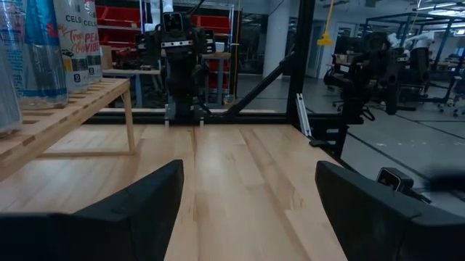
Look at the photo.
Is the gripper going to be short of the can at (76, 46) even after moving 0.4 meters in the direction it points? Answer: no
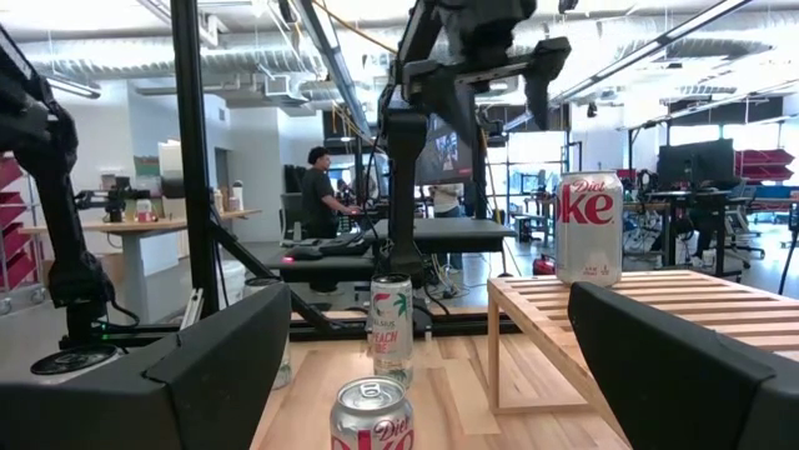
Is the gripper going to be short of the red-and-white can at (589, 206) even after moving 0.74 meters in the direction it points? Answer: no
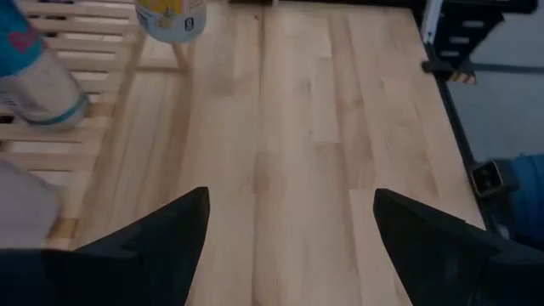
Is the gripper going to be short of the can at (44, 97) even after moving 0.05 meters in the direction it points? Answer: yes
